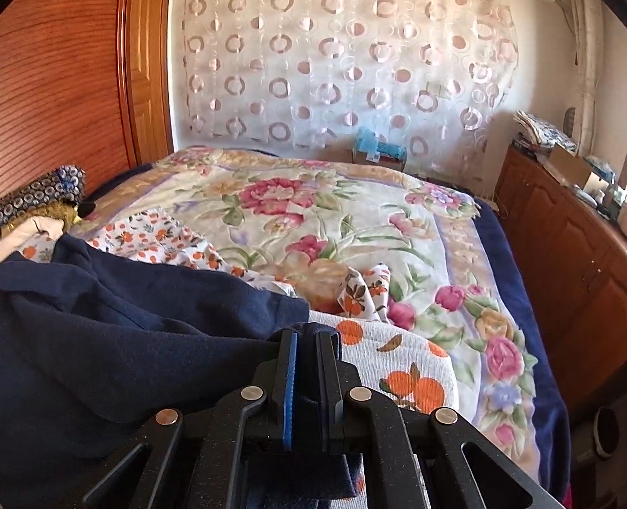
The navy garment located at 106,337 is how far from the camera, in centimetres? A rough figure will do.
10 cm
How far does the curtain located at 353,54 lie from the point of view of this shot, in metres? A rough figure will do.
1.32 m
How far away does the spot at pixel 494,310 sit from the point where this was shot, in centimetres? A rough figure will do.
55 cm
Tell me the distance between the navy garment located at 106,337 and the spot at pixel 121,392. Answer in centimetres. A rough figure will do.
3 cm
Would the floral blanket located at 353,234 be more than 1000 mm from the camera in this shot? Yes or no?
no
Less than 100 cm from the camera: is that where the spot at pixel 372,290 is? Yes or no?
yes
